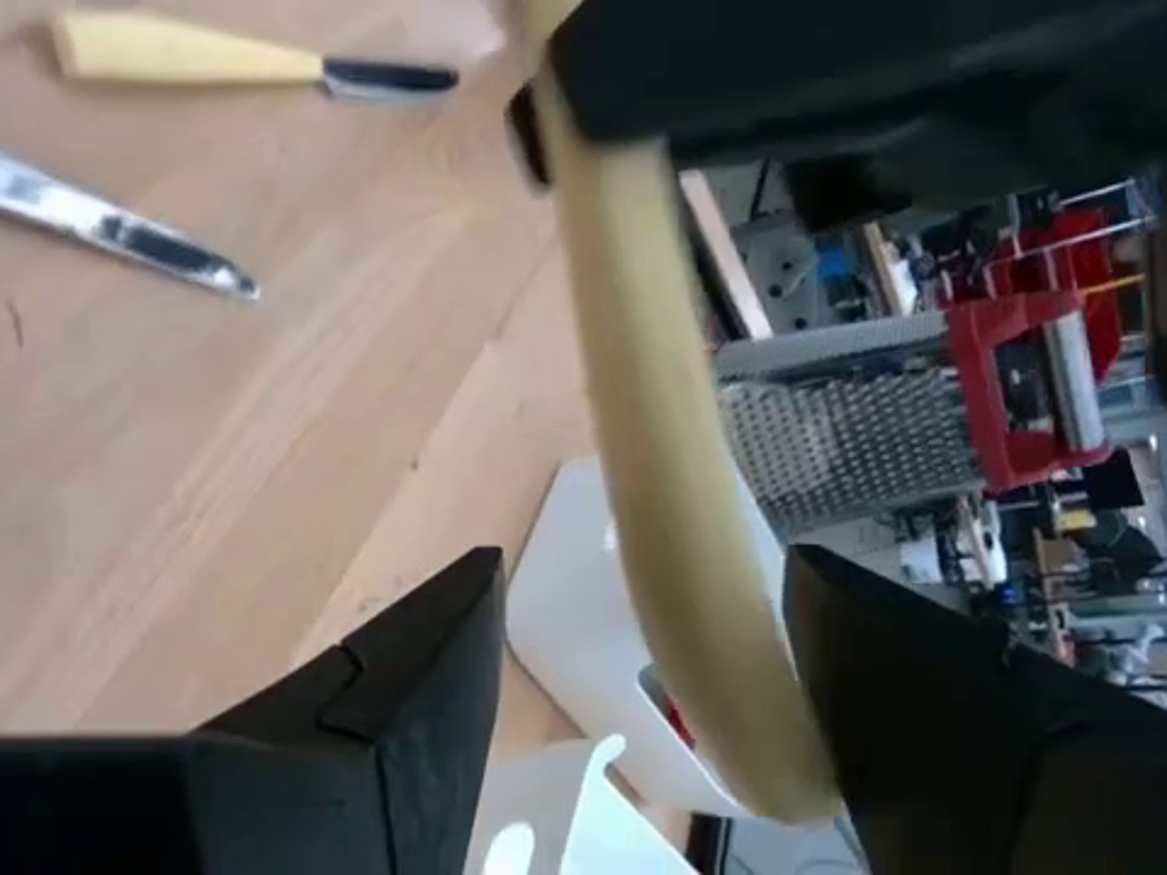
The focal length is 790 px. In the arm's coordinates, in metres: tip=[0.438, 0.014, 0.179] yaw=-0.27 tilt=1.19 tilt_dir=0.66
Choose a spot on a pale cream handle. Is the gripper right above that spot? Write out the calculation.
Pale cream handle: at (689, 550)
Where the gripper would land: (19, 694)
Gap right in the image: about -0.016 m, ignoring height (the point only appears right of the landing spot because of the viewpoint)
Gap up in the image: about -0.005 m, ignoring height (the point only appears above the landing spot because of the viewpoint)
Image right, in the arm's axes = (cos(yaw), sin(yaw)) = (cos(-0.27), sin(-0.27)) = (0.964, -0.267)
Image up, in the arm's axes = (-sin(yaw), cos(yaw)) = (0.267, 0.964)
Move = gap right * image right + gap up * image up = -0.016 * (0.964, -0.267) + (-0.005) * (0.267, 0.964) = (-0.017, -0.001) m
Target = tip + move = (0.438, 0.014) + (-0.017, -0.001) = (0.421, 0.013) m
Distance to move = sqrt((-0.017)^2 + (-0.001)^2) = 0.017 m
Lined up (within 0.02 m)? 0.017 < 0.02, so yes
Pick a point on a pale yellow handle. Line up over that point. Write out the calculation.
Pale yellow handle: at (120, 47)
Where the gripper would land: (19, 694)
Gap right in the image: about -0.037 m, ignoring height (the point only appears right of the landing spot because of the viewpoint)
Gap up in the image: about 0.197 m
Image right, in the arm's axes = (cos(yaw), sin(yaw)) = (cos(-0.27), sin(-0.27)) = (0.964, -0.267)
Image up, in the arm's axes = (-sin(yaw), cos(yaw)) = (0.267, 0.964)
Move = gap right * image right + gap up * image up = -0.037 * (0.964, -0.267) + 0.197 * (0.267, 0.964) = (0.017, 0.200) m
Target = tip + move = (0.438, 0.014) + (0.017, 0.200) = (0.455, 0.214) m
Distance to move = sqrt(0.017^2 + 0.200^2) = 0.201 m
Lined up before the move (within 0.02 m)? 0.201 >= 0.02, so no
